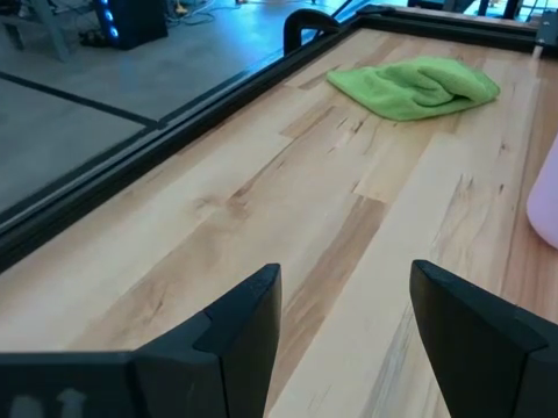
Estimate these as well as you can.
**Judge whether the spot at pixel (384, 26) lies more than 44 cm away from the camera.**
yes

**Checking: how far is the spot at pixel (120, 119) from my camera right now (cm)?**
That's 227.3 cm.

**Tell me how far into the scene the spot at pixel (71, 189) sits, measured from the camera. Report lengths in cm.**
I'd say 34.2 cm.

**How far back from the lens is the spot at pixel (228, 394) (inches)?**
Roughly 2.4 in from the viewpoint.

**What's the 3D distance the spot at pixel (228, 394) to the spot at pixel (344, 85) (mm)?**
I get 485 mm.

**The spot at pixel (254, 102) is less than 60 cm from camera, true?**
yes

